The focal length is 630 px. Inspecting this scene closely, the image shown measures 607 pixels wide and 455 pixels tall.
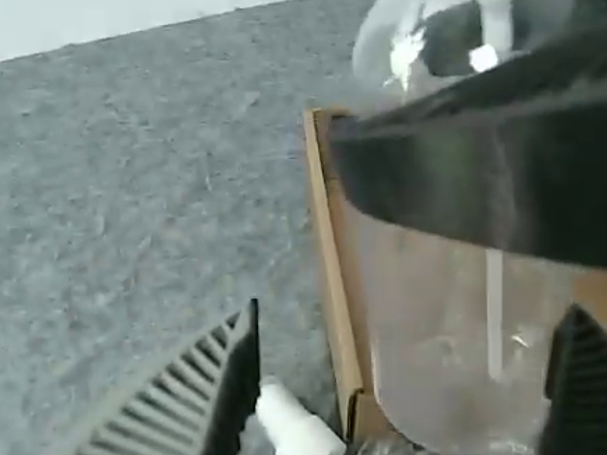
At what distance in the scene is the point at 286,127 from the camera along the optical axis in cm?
34.1

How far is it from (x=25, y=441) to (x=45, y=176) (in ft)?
0.46

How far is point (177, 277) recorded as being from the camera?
0.29 m

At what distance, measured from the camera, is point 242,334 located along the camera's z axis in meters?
0.12

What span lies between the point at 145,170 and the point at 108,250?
0.167ft

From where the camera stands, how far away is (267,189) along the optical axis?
314 mm

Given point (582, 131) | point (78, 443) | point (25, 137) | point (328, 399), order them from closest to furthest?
point (582, 131) < point (78, 443) < point (328, 399) < point (25, 137)

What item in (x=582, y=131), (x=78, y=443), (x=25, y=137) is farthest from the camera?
(x=25, y=137)

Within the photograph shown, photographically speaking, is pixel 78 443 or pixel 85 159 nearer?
pixel 78 443

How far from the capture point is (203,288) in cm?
28.1

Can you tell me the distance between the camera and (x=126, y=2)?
1.381ft

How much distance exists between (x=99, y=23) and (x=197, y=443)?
39.3 cm

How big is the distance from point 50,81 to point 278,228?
18.6cm

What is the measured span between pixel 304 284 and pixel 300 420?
0.07 meters

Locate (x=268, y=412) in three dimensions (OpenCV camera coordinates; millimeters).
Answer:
(-13, 68, 234)

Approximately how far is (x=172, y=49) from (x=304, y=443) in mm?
268

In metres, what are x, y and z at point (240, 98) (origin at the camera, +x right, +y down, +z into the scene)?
(-0.036, -0.074, 0.359)

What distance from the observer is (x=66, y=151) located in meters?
0.34

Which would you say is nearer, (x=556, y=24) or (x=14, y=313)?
(x=556, y=24)

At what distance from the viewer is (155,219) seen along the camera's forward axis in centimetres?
30.8

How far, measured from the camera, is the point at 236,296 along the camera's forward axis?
0.908 feet

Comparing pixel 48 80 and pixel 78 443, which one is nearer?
pixel 78 443

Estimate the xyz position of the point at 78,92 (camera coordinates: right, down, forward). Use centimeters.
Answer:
(-13.2, -7.9, 37.4)
